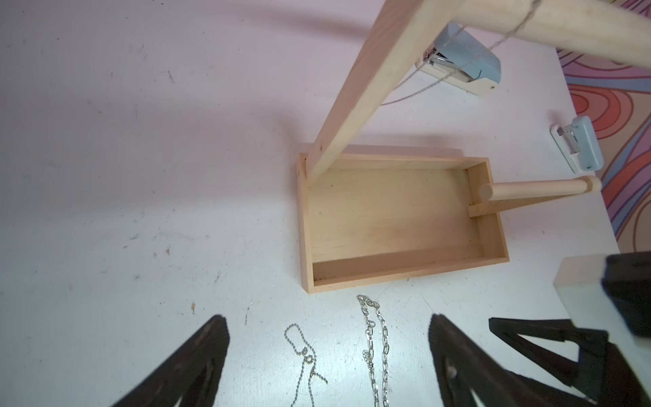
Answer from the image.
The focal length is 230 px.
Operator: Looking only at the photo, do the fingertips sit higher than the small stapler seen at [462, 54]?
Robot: no
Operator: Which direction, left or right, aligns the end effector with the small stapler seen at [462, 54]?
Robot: right
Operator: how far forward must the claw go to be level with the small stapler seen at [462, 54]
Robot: roughly 36.1 cm
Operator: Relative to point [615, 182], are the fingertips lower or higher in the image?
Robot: lower
